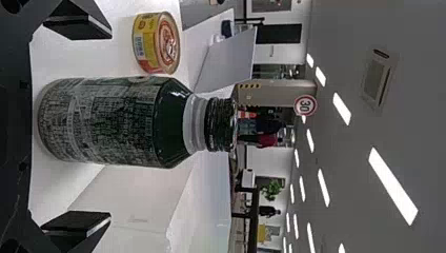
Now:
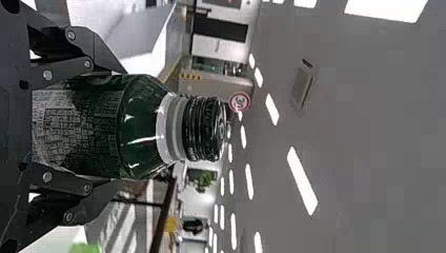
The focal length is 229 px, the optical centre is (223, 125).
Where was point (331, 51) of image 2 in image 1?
[412, 34]
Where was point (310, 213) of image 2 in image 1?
[409, 222]
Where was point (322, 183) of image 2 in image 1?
[420, 188]
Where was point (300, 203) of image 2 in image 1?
[392, 210]
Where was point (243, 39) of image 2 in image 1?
[298, 39]
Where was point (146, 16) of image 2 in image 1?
[231, 45]
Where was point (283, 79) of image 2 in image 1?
[351, 74]
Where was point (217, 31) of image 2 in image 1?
[270, 36]
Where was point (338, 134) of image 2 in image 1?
[435, 129]
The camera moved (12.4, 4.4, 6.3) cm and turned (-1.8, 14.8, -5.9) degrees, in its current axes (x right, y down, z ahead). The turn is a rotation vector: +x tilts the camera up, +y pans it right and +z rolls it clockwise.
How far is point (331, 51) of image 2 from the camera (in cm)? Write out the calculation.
In image 1: (412, 34)
Lens distortion: small
Corrected for the turn = (412, 34) rotated by (1.8, -14.8, 5.9) degrees = (337, 55)
Parallax in x = 337 - 331 = 6 px, too small to triangulate
Depth ≈ 332.0 cm
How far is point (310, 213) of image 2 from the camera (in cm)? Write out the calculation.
In image 1: (409, 222)
Lens distortion: small
Corrected for the turn = (409, 222) rotated by (1.8, -14.8, 5.9) degrees = (317, 213)
Parallax in x = 317 - 310 = 7 px, too small to triangulate
Depth ≈ 324.7 cm
